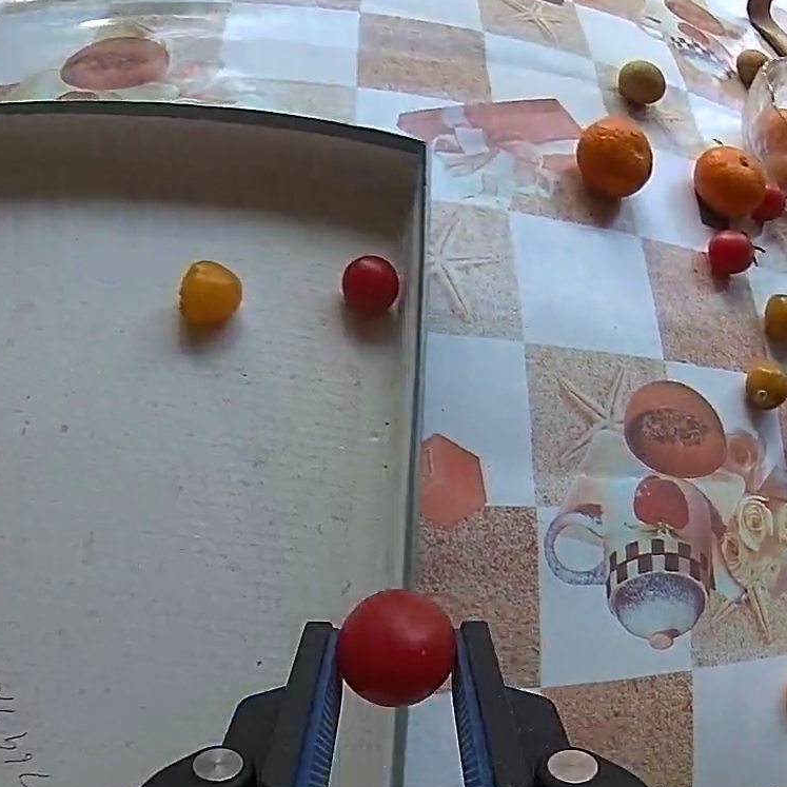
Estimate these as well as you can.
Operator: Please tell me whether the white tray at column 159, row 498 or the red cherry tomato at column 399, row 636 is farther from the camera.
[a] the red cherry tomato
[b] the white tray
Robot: b
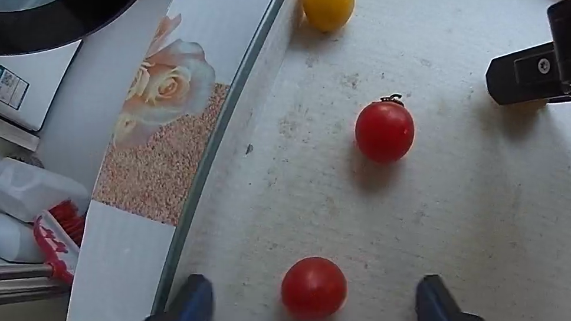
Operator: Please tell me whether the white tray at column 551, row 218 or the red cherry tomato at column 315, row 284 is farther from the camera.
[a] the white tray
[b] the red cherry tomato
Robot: a
